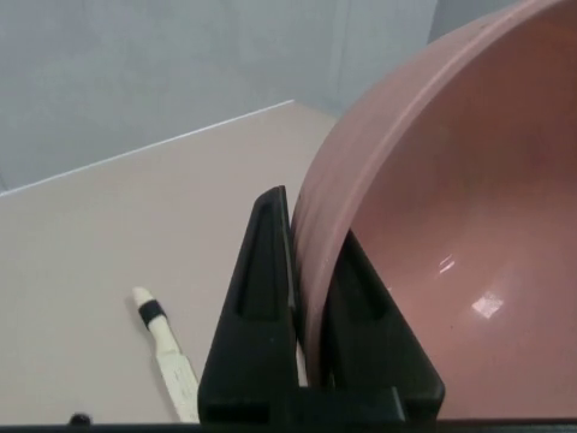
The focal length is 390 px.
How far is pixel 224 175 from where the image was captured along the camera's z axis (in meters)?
0.691

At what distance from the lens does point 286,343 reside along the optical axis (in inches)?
2.76

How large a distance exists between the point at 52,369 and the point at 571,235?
1.363ft

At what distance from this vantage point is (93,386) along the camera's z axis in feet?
1.156

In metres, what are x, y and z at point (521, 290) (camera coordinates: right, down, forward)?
(0.090, 0.029, 0.157)

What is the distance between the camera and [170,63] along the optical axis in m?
0.669

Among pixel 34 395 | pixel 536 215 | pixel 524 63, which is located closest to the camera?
pixel 524 63

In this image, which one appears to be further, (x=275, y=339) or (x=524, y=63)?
(x=524, y=63)

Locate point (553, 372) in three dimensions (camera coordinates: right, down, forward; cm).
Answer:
(9.6, 5.7, 14.8)

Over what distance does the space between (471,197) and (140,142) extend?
26.19 inches

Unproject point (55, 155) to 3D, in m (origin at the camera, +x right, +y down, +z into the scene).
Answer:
(-0.372, -0.097, 0.610)

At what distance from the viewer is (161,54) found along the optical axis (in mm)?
651

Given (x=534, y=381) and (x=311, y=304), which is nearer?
(x=311, y=304)

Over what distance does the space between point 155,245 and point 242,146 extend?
32.1 cm

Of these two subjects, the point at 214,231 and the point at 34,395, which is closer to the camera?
the point at 34,395

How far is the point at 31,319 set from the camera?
0.404m

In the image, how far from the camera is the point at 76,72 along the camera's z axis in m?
0.567

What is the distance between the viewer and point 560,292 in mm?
154

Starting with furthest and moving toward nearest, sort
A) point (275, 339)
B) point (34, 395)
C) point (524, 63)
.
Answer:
point (34, 395)
point (524, 63)
point (275, 339)

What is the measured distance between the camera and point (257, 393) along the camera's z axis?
0.202 feet

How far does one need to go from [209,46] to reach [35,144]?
0.338 metres

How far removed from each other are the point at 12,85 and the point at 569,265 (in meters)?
0.636

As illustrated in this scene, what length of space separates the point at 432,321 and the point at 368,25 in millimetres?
1000
